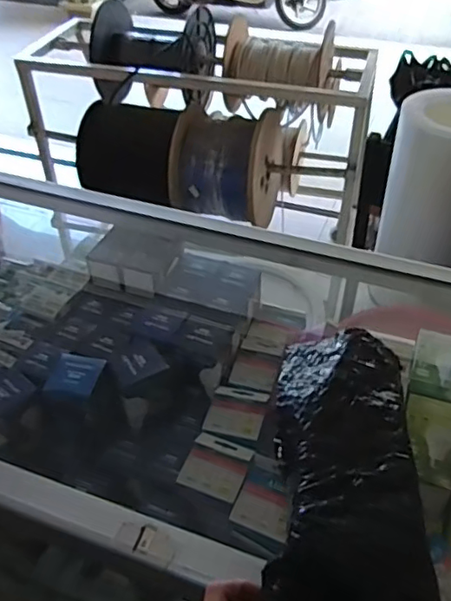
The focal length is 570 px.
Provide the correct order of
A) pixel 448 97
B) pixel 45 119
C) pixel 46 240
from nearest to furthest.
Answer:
1. pixel 46 240
2. pixel 448 97
3. pixel 45 119

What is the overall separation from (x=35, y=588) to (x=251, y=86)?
1.435 m

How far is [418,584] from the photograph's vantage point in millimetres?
322

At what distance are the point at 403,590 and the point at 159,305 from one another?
42.6cm

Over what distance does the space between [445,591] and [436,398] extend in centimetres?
18.9

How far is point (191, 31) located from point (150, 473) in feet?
4.735

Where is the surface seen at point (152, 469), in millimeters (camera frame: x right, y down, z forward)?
(-80, 185, 633)

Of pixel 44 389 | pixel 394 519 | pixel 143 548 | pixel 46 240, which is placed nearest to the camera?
pixel 394 519

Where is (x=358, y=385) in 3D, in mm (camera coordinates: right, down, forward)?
(95, 61, 409)

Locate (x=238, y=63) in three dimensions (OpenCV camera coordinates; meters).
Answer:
(0.039, -0.691, 1.674)

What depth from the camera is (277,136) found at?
172.5cm

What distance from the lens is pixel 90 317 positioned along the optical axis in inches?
26.90

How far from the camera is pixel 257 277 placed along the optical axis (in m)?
0.711

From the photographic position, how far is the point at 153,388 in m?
0.615

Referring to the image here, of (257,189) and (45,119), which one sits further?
(45,119)

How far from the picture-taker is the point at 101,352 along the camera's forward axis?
634 millimetres

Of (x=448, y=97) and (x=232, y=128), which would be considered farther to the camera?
(x=232, y=128)

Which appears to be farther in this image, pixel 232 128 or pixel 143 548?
pixel 232 128

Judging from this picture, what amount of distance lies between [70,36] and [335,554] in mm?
2038

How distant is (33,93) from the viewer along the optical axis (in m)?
1.814

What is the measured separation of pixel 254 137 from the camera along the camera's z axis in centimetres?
153.1

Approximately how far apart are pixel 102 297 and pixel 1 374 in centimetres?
14.8

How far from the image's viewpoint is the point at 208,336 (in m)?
0.634
